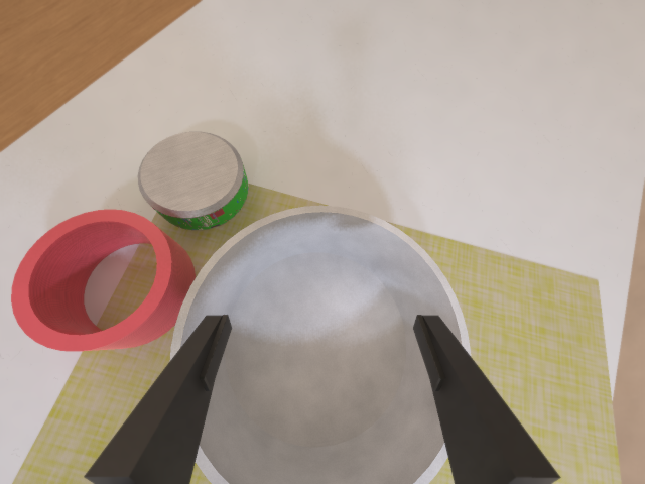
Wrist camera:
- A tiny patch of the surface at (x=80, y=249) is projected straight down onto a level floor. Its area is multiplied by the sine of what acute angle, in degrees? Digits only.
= 0
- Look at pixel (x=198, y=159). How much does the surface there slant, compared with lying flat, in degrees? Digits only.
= 0
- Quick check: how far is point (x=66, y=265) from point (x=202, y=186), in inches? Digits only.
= 4
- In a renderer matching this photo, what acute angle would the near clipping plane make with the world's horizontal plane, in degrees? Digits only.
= 20
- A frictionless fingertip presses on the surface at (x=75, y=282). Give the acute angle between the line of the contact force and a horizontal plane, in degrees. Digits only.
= 0
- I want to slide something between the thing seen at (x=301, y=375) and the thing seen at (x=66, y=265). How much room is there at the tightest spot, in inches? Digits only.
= 1
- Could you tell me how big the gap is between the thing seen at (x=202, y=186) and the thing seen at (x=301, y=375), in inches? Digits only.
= 2
